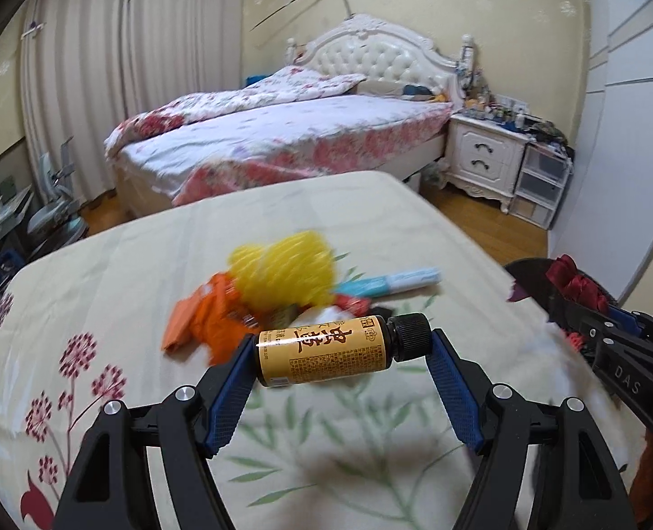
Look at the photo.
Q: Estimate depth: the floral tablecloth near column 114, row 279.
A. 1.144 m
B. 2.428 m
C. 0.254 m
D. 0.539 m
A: C
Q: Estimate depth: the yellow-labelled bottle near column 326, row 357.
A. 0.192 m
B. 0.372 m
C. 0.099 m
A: C
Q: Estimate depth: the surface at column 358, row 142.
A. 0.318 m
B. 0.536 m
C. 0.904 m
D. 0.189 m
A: C
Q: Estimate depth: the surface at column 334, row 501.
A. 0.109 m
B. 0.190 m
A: A
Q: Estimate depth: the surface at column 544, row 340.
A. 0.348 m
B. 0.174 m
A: B
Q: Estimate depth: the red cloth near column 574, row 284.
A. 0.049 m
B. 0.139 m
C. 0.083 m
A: B
